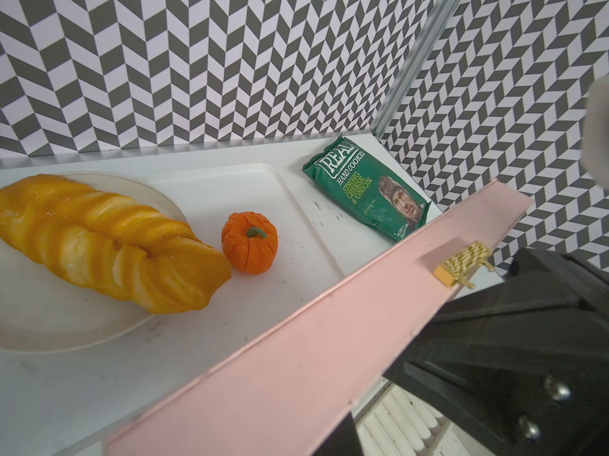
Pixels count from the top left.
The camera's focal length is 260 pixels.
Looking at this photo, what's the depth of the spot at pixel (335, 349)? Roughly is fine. ~65 mm
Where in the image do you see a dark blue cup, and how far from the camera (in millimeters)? no dark blue cup in this image
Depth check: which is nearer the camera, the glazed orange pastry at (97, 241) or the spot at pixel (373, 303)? the spot at pixel (373, 303)
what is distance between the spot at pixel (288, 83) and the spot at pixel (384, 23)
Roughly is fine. ~225 mm
